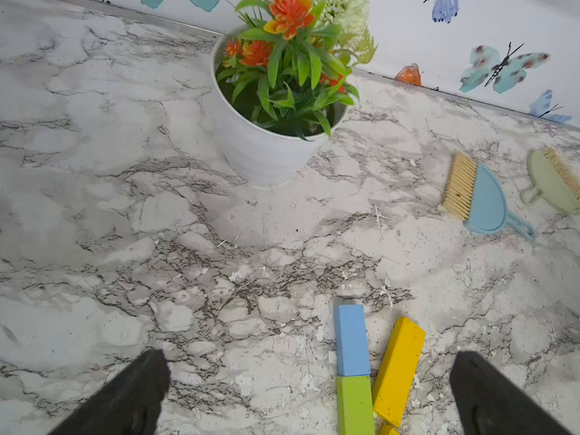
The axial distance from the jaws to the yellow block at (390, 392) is 11.3cm.
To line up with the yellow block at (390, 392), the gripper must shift right.
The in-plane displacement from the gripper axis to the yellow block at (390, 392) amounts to 8.0cm right and 20.1cm down.
